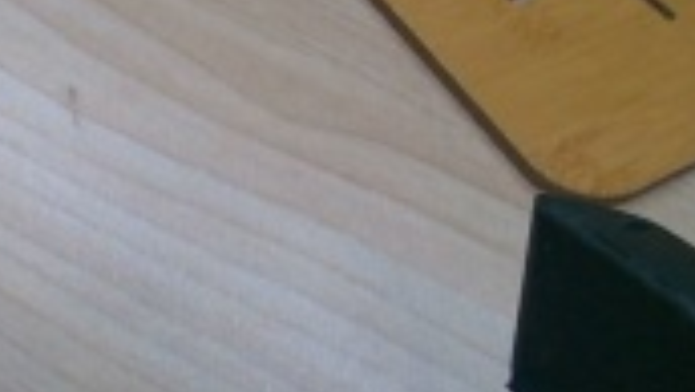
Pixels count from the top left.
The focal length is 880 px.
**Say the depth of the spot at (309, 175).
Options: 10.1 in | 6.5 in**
6.5 in

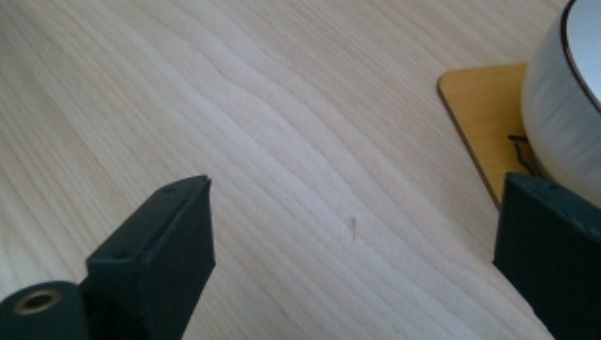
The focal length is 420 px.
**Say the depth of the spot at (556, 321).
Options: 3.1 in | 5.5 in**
3.1 in

